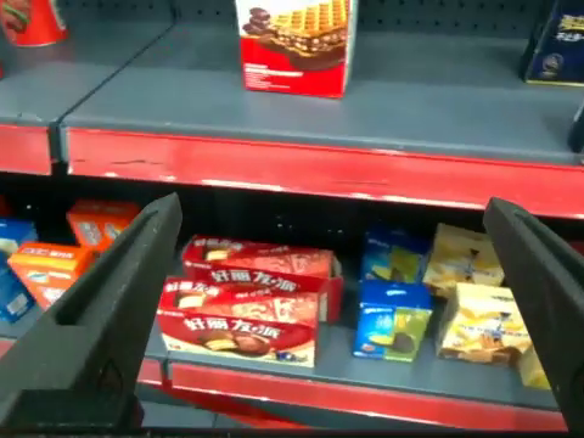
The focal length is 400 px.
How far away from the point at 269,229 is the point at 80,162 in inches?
19.01

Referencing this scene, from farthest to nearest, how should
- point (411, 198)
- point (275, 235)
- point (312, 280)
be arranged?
point (275, 235) > point (312, 280) > point (411, 198)

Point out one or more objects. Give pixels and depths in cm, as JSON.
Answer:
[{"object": "wafer box", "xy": [295, 46], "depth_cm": 36.1}]

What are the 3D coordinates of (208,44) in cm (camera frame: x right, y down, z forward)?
(-10.5, -21.9, 50.5)

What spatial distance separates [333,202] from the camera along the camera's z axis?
2.486 feet

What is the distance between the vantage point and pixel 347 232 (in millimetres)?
799

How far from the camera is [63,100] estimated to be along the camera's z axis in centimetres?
38.9

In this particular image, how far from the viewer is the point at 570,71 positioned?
406 mm

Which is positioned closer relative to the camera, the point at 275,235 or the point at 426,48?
the point at 426,48

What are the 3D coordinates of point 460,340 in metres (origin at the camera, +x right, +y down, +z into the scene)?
(0.268, 0.193, 0.623)

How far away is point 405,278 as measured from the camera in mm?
718

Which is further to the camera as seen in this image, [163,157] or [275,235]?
[275,235]

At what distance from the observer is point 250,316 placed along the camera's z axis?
584 millimetres

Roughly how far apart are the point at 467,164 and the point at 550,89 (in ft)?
0.62

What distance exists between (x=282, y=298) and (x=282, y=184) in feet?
0.98

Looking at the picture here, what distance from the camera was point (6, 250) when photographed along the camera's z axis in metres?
0.66

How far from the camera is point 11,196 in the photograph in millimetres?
866

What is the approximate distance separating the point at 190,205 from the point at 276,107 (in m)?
0.48
